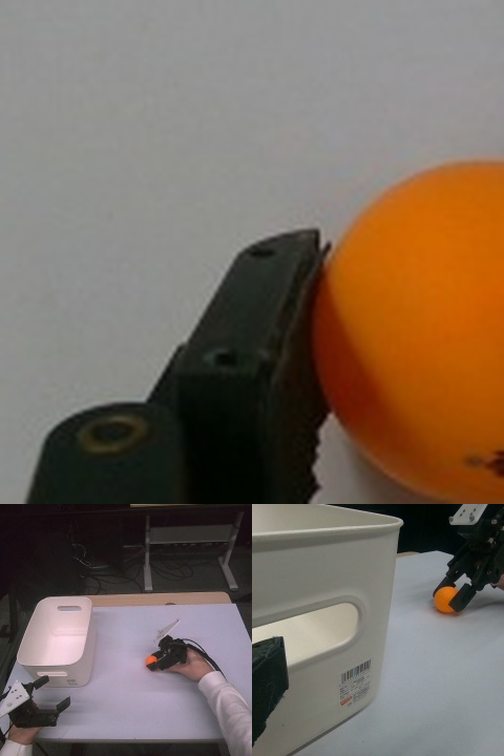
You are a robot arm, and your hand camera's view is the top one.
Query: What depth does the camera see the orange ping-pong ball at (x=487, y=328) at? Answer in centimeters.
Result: It's about 7.4 centimeters away.
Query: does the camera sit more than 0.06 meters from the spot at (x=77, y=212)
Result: Yes
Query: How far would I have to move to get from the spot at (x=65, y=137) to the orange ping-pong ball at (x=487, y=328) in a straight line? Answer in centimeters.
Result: About 9.9 centimeters apart.
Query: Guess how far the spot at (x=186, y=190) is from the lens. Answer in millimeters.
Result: Roughly 141 millimeters.
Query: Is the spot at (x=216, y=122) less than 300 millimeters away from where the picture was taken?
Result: Yes
